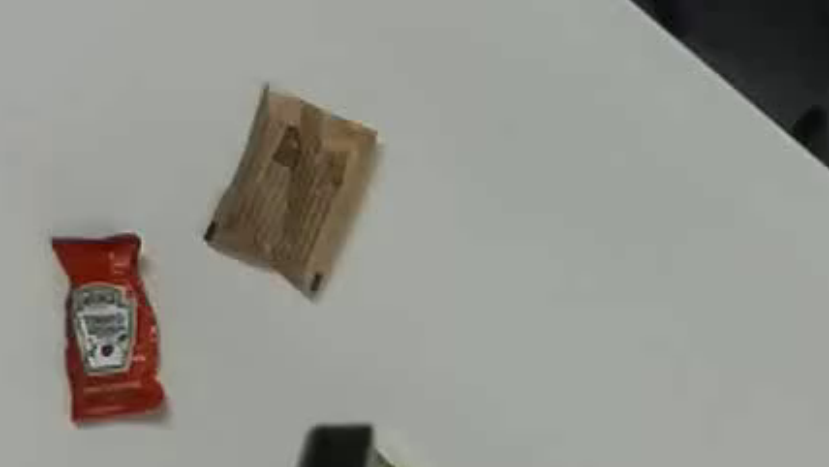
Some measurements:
What's the brown packet at pixel (283, 216)'s width, in meters?
=> About 0.048 metres.
What distance is the brown packet at pixel (283, 216) from the camera at, in meters?
=> About 0.516 metres.
What is the depth value of the red sachet at pixel (111, 326), in meters?
=> About 0.535 metres.
Let me check the distance from the brown packet at pixel (283, 216) to the red sachet at pixel (111, 326). (Unit: meters)
=> About 0.081 metres.
